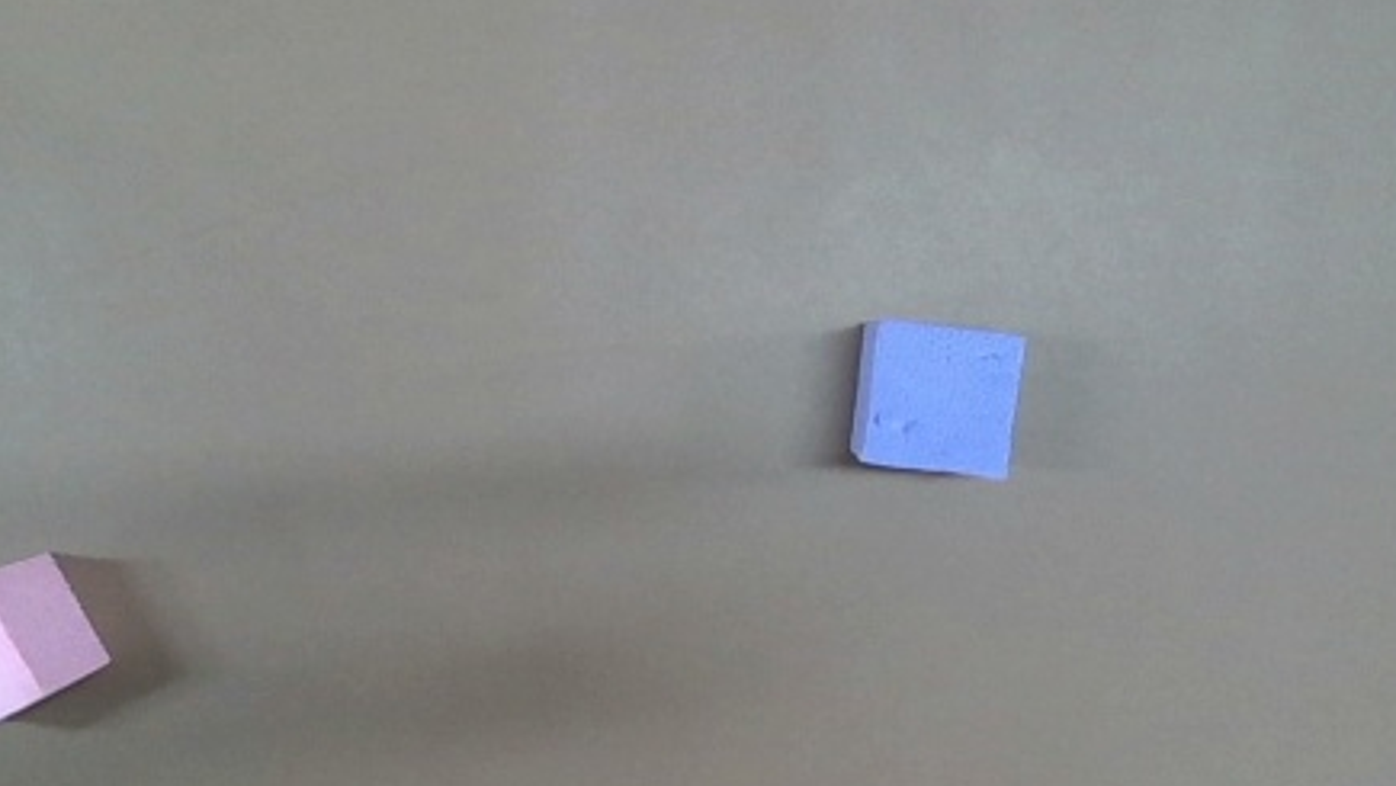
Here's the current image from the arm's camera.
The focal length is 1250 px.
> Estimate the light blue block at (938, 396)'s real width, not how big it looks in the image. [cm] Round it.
7 centimeters
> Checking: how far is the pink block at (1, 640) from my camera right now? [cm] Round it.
52 centimeters
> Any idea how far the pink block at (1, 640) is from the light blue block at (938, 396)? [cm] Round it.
41 centimeters
